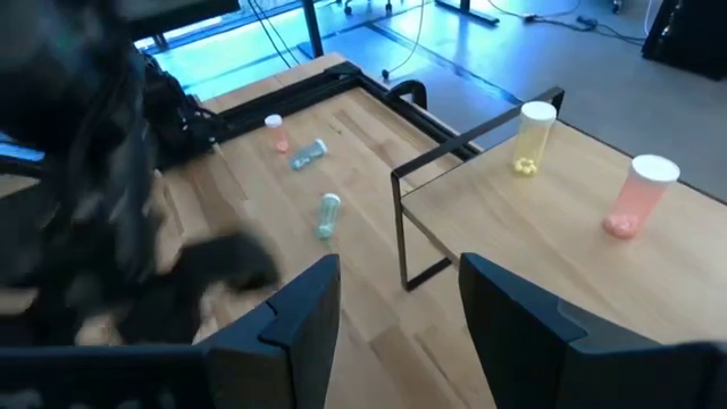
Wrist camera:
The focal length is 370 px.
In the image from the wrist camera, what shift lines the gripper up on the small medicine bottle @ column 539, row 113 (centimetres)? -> right: 12.2, then up: 2.1
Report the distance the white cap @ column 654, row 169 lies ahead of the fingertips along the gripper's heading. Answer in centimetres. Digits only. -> 13.4
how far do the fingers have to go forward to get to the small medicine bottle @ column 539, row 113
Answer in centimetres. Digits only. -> 20.4
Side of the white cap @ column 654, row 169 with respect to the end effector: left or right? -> right
